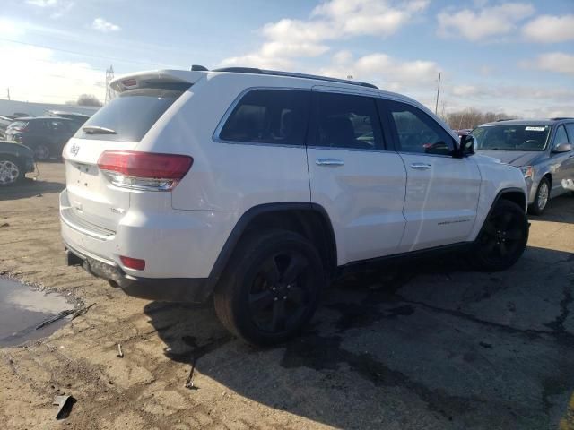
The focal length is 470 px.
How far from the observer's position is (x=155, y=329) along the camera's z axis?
12.1ft

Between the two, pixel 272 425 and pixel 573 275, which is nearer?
pixel 272 425

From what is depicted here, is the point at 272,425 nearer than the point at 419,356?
Yes

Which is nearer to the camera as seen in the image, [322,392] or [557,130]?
[322,392]

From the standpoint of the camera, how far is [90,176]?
3.17 meters

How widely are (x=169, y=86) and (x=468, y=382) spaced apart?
2.80m

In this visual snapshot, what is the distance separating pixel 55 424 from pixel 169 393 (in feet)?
2.05

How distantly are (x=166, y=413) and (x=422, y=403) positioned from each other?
1508 millimetres

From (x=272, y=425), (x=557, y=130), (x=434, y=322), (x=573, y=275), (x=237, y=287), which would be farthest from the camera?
(x=557, y=130)

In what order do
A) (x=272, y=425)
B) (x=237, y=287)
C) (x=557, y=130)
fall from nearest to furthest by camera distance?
(x=272, y=425) → (x=237, y=287) → (x=557, y=130)

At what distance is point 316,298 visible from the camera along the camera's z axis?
3.60 meters

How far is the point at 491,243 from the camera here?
5402 millimetres

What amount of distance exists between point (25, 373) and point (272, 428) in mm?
1674

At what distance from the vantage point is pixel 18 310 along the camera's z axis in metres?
3.95

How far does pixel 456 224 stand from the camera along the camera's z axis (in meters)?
4.72

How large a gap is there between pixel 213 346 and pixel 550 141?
330 inches

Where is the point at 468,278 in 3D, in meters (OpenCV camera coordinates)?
(2.03, 0.71, 5.22)

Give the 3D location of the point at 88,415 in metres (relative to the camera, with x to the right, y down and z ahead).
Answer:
(-1.11, 1.12, 2.62)

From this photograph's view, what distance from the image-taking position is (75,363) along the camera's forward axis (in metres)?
3.14

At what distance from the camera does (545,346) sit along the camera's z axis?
3.60m

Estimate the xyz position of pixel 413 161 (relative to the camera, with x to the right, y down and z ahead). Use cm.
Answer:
(113, -48, 417)

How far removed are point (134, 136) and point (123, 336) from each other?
1.57 metres

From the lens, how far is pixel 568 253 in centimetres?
628
